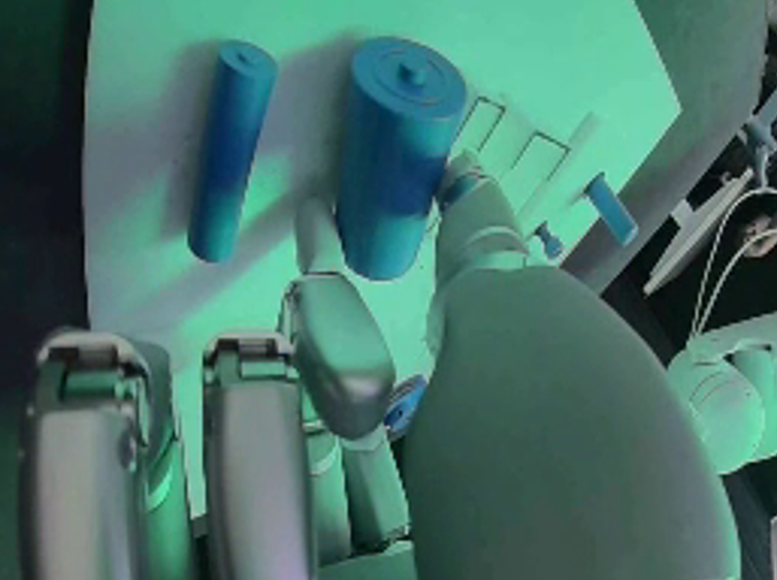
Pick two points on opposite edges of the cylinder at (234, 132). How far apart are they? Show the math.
True size ~ 4.9 cm
Opposite edges: (211, 261), (250, 47)
Apparent size = sqrt((250 - 211)**2 + (261 - 47)**2) = 218 px
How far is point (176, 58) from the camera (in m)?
0.078
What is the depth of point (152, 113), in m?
0.082
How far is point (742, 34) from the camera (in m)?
0.273
